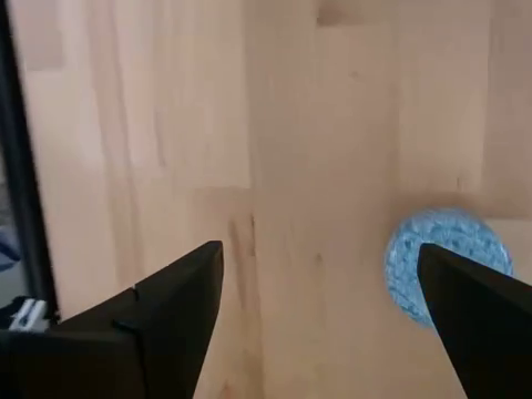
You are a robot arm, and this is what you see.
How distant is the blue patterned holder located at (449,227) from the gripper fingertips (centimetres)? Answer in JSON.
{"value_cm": 9.6}

